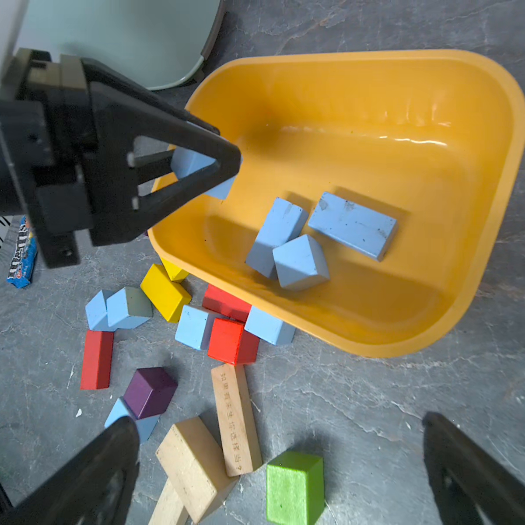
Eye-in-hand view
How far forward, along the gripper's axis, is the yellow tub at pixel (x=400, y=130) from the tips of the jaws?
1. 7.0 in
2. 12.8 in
1

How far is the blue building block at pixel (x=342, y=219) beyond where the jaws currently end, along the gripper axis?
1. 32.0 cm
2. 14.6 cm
2

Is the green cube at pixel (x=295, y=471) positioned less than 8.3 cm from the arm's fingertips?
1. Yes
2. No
2

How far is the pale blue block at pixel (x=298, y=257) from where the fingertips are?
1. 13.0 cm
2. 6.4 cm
1

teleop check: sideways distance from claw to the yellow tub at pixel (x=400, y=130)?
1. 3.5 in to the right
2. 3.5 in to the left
1

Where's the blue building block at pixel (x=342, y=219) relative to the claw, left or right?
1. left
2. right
2

